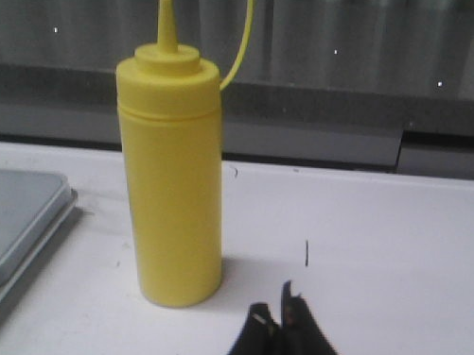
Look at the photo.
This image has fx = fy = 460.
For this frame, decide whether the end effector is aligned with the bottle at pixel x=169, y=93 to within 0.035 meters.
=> no
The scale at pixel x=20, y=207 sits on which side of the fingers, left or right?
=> Left!
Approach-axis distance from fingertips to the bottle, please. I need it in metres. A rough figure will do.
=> 0.17 meters or so.
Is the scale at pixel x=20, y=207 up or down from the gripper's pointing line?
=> You'd move down.
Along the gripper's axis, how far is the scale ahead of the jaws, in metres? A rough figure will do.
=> The scale: 0.25 meters.
